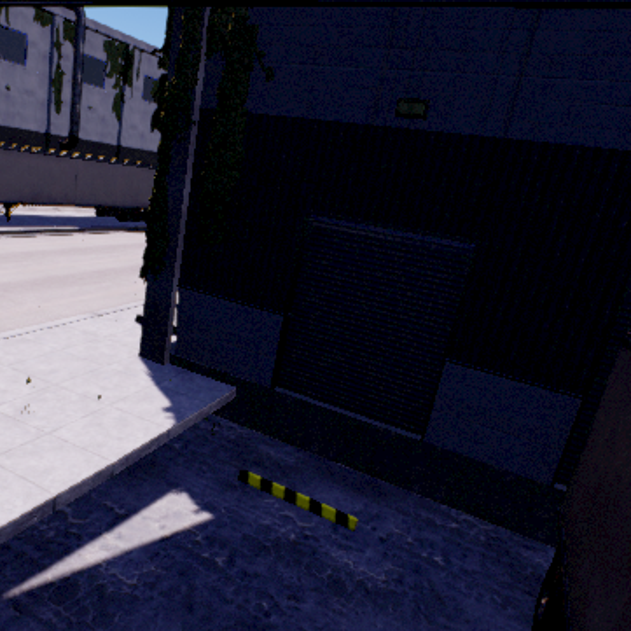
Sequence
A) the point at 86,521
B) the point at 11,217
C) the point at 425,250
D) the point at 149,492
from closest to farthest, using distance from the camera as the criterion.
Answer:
the point at 86,521
the point at 149,492
the point at 425,250
the point at 11,217

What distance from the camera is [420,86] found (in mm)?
9331

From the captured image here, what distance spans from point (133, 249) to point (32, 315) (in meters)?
13.8

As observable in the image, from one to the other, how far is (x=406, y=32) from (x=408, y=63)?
456 mm

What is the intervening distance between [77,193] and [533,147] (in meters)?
28.1

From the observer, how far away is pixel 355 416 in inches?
415

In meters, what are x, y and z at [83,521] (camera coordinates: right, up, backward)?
(-3.28, -2.92, -7.30)

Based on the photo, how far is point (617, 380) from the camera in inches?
306

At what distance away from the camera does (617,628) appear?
13.9 feet

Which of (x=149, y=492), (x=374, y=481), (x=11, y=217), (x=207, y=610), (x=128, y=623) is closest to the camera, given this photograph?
(x=128, y=623)

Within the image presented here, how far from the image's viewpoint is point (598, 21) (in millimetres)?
8449

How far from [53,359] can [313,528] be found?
6224 mm

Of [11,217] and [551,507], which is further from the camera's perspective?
[11,217]

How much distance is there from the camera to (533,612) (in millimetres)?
8112

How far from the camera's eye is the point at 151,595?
6285 mm

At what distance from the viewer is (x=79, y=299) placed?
16450 millimetres

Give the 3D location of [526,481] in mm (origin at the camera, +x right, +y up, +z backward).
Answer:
(3334, -2721, -9537)

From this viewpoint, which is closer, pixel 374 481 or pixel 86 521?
pixel 86 521

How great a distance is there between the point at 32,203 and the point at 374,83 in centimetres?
2468

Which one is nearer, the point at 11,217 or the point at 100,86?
the point at 11,217

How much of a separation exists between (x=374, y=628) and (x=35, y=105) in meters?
55.2

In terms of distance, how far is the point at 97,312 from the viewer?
14.5m

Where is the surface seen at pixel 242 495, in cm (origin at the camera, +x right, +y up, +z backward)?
(-127, -306, -920)
